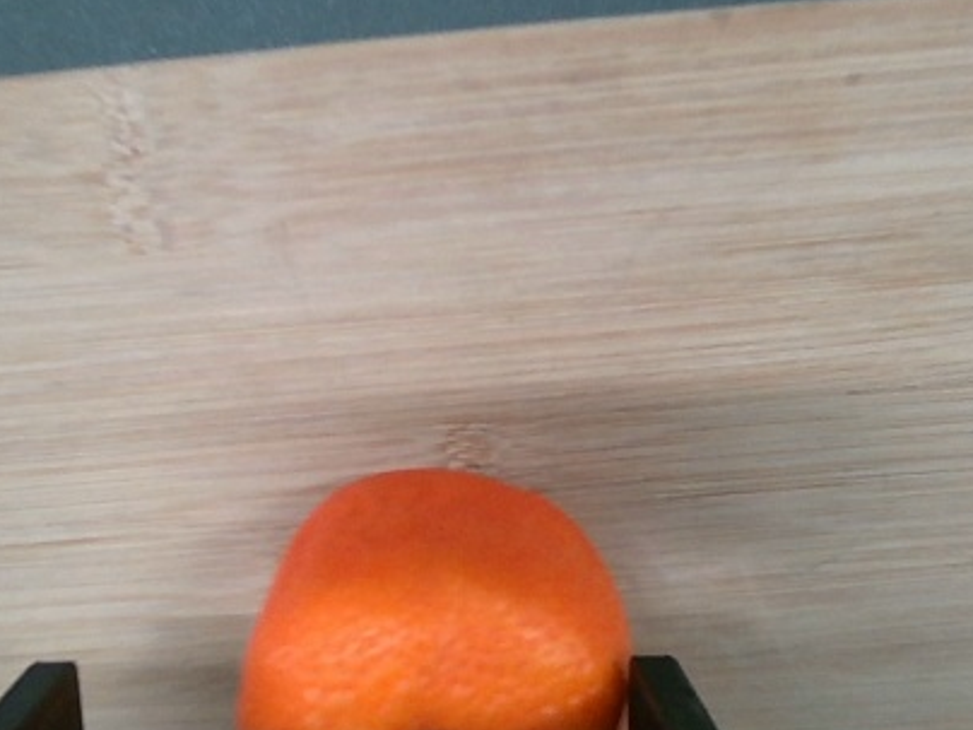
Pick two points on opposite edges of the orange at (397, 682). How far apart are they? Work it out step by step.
Actual size ≈ 6.0 cm
Edges: (246, 654), (620, 724)
Size in the image = √((620 − 246)² + (724 − 654)²) = 380 px
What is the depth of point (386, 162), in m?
0.176
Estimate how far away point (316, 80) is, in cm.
17.3
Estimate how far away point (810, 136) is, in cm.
17.3
